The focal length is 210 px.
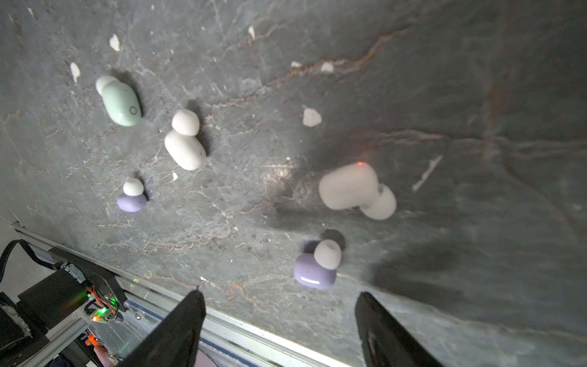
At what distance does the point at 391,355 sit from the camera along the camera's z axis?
0.220 ft

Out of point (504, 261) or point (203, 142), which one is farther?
point (203, 142)

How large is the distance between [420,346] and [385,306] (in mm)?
44

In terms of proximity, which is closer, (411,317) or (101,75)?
(411,317)

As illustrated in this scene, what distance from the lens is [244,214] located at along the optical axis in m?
0.121

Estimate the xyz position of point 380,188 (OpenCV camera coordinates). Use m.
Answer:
(0.036, 0.001, 0.075)

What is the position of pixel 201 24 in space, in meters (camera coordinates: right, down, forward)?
(-0.033, -0.062, 0.085)

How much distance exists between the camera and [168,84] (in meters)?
0.105

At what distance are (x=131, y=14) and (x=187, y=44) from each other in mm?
34

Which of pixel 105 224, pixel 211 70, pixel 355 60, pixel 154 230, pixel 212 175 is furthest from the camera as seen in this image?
pixel 105 224

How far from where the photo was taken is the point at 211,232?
0.143 metres

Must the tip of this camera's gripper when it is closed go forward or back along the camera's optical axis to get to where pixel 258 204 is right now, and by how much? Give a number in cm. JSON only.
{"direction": "forward", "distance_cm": 1.9}

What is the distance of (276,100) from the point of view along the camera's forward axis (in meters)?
0.085

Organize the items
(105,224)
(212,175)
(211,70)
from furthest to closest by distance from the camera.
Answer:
(105,224) → (212,175) → (211,70)

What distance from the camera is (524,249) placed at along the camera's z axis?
0.228 feet

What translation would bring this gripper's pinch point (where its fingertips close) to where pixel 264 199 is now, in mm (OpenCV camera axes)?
(-8, -43, 15)

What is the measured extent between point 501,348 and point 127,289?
371 mm

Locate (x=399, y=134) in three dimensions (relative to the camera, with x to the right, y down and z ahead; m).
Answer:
(0.041, -0.016, 0.071)

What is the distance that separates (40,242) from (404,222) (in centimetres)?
62.7

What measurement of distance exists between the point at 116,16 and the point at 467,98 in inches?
5.96

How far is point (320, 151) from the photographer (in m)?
0.086

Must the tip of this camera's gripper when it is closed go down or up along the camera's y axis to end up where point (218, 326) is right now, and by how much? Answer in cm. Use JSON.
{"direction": "down", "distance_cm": 8.1}

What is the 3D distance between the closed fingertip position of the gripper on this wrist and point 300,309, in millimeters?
52

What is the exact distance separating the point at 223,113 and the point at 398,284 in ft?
0.368

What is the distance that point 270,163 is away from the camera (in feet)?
0.323

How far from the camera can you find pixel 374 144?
0.249 ft

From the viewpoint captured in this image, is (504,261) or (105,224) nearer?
(504,261)
